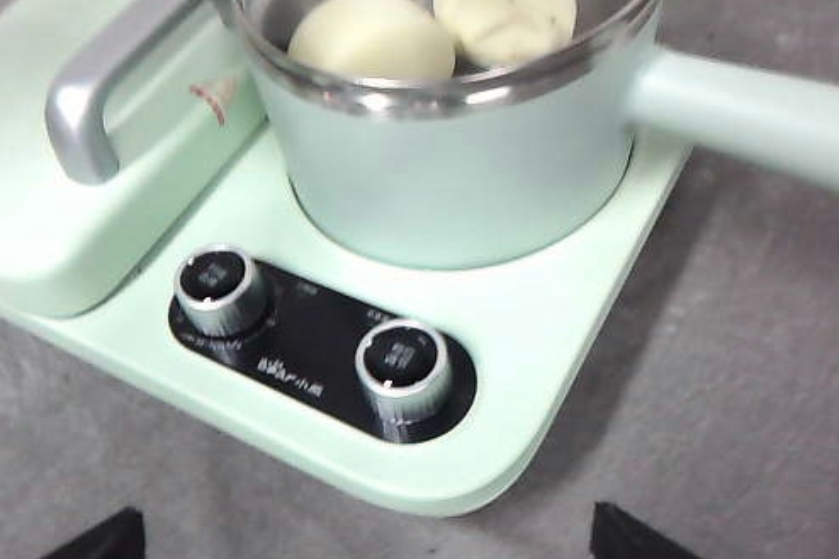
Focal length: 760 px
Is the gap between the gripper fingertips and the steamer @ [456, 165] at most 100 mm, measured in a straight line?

no

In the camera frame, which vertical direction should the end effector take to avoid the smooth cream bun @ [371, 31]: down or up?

down

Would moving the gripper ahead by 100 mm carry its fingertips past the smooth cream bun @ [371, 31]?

no

